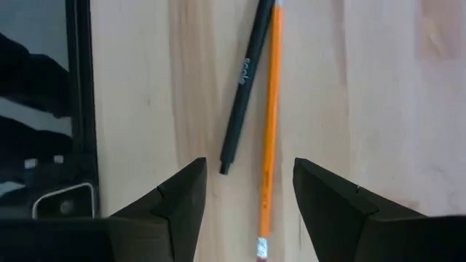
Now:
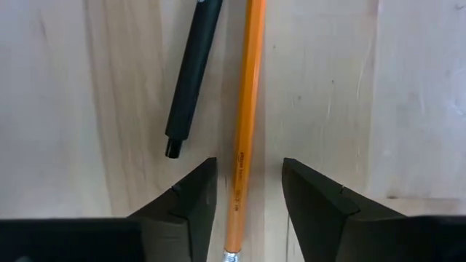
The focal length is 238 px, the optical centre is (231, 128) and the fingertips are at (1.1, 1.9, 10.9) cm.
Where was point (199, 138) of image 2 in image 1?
[240, 162]
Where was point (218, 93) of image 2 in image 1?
[251, 132]
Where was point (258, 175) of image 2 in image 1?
[277, 184]
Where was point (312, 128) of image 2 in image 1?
[313, 150]
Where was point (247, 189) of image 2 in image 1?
[271, 194]
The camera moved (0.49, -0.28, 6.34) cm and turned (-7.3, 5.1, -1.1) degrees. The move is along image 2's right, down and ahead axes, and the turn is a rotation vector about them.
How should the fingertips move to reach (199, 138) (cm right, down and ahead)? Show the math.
Same point in image 1: (240, 162)
Lens distortion: small
With the camera's turn undone = (240, 162) rotated by (7.3, -5.1, 1.1) degrees = (218, 131)
Shift in x = 218 - 199 = 19 px
Pixels from centre = 218 - 231 = -13 px
Depth = (focal length * move right - pixels from centre * move ahead) / shift = (238 * 0.49 - (-13) * 6.34) / 19 = (116.62 - (-82.42)) / 19 = 199.04 / 19 = 10.5 cm
Right of the camera = (x - centre x) * depth / focal length = (199 - 231) * 10.5 / 238 = -1.4 cm
Down from the camera = (y - centre y) * depth / focal length = (138 - 128) * 10.5 / 238 = 0.4 cm
From the fingertips = (right, down, depth) - fingertips = (-1.4, 0.4, 10.5) - (1.1, 1.9, 10.9) = (-2.5, -1.5, -0.4) cm
If I closed now, would that point be between the fingertips? maybe
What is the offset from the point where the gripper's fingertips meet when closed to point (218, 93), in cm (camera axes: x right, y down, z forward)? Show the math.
Same point in image 1: (251, 132)
Lens distortion: small
With the camera's turn undone = (251, 132) rotated by (7.3, -5.1, 1.1) degrees = (230, 102)
Shift in x = 230 - 218 = 12 px
Pixels from centre = 230 - 231 = -1 px
Depth = (focal length * move right - pixels from centre * move ahead) / shift = (238 * 0.49 - (-1) * 6.34) / 12 = (116.62 - (-6.34)) / 12 = 122.96 / 12 = 10.2 cm
Right of the camera = (x - centre x) * depth / focal length = (218 - 231) * 10.2 / 238 = -0.6 cm
Down from the camera = (y - centre y) * depth / focal length = (93 - 128) * 10.2 / 238 = -1.5 cm
From the fingertips = (right, down, depth) - fingertips = (-0.6, -1.5, 10.2) - (1.1, 1.9, 10.9) = (-1.7, -3.4, -0.7) cm
If I closed now, would that point be between the fingertips? no
